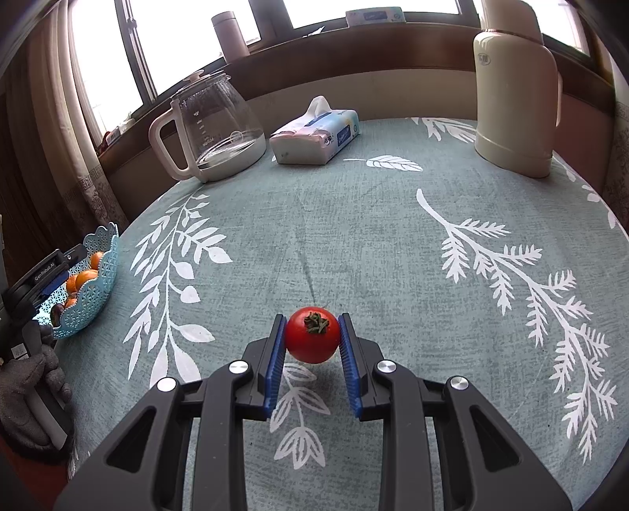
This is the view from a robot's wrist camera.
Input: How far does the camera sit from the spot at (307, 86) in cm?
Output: 44.3
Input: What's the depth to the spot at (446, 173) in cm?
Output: 22.2
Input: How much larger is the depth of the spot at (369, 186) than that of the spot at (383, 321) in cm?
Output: 9.7
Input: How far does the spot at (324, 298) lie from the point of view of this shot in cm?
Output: 16.3
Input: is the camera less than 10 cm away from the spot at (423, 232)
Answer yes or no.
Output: no
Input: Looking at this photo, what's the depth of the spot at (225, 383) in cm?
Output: 6.8
